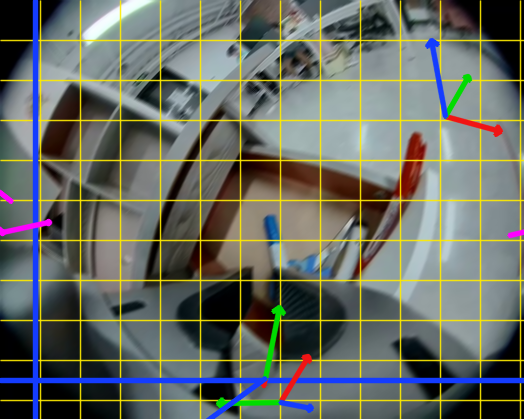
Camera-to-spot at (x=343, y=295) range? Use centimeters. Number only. 5
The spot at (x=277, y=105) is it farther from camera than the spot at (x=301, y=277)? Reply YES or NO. YES
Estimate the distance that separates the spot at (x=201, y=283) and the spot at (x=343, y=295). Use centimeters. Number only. 8
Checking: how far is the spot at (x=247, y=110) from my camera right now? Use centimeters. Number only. 212
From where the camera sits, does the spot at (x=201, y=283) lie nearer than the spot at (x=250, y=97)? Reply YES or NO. YES
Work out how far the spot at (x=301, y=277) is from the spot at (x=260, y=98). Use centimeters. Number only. 292
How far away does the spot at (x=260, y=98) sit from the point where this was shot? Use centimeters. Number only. 196
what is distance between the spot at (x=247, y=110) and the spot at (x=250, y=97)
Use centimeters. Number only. 26
